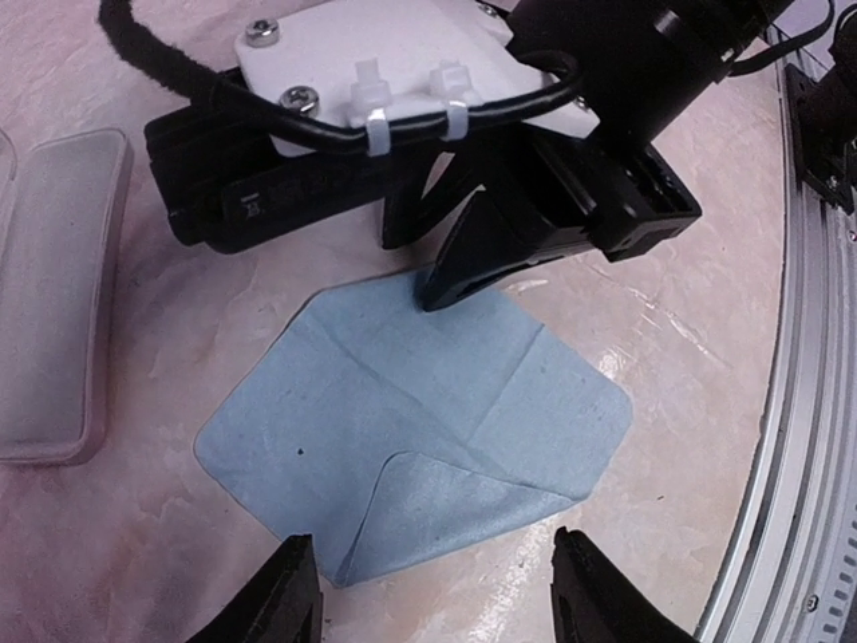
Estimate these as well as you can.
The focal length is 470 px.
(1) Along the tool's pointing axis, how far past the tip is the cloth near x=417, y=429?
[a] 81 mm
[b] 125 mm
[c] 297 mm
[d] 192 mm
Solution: a
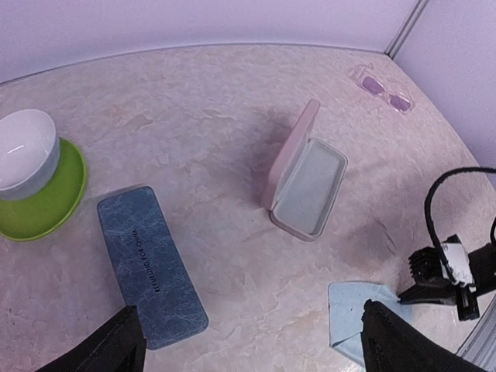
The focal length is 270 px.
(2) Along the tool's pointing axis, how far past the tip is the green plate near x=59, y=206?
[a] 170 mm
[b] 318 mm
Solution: a
